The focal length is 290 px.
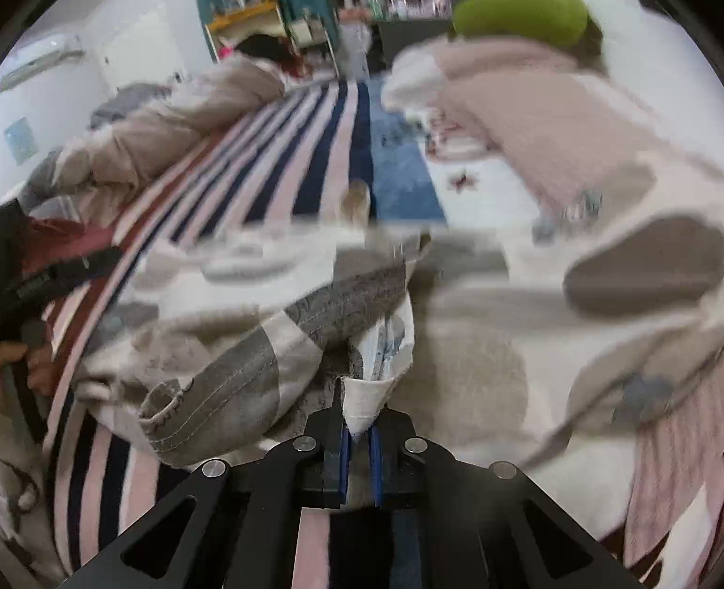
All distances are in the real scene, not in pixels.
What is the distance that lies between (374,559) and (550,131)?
0.420 m

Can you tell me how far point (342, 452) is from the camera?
7.4 cm

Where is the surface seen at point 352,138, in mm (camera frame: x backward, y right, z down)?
(-457, -15, -274)

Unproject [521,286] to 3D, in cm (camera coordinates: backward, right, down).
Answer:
(-16.3, 10.0, -0.7)

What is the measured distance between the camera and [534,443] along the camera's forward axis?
11.4 cm

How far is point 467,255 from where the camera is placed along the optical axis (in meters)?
0.200

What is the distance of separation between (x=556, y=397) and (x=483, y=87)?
492 millimetres

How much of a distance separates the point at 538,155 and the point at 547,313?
0.215 meters

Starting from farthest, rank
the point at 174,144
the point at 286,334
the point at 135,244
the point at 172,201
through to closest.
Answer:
the point at 174,144, the point at 172,201, the point at 135,244, the point at 286,334

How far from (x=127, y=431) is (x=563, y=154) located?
0.487m

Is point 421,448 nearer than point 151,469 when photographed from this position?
Yes

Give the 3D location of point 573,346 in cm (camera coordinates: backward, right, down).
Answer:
(-12.5, 11.5, 2.6)

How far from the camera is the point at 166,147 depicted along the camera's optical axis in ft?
1.908

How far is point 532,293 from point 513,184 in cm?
19.1

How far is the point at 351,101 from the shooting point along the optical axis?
2.197 ft

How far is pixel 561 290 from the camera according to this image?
14.2cm

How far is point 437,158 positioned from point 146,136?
28.22 inches

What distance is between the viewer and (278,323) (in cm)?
12.8

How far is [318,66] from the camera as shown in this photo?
186.1 centimetres

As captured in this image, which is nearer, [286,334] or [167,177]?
[286,334]

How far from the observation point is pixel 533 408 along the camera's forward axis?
12.4cm

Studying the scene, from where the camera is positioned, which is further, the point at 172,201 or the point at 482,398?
the point at 172,201

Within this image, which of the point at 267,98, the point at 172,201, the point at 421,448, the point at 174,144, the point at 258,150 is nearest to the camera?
the point at 421,448
